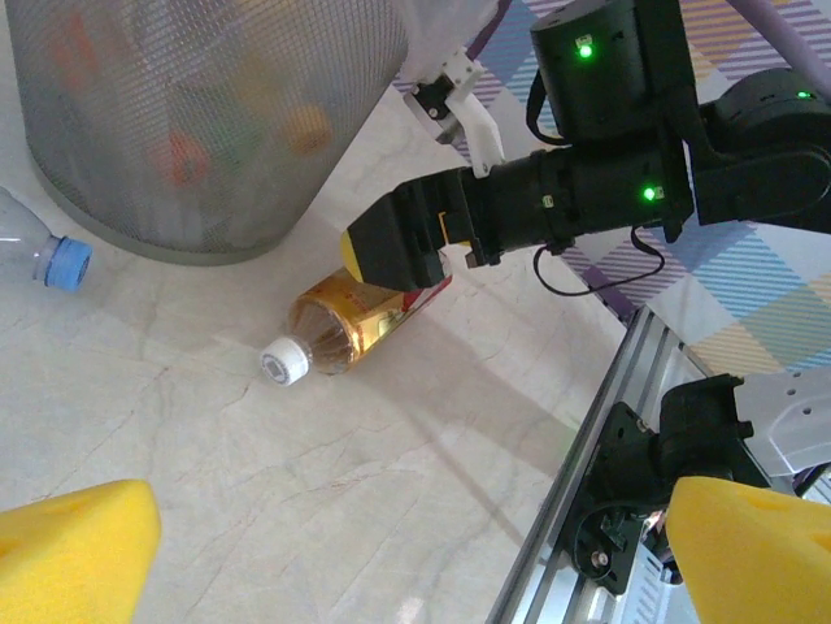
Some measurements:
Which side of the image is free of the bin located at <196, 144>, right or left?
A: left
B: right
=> B
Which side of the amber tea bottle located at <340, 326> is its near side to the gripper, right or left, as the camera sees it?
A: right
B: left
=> A
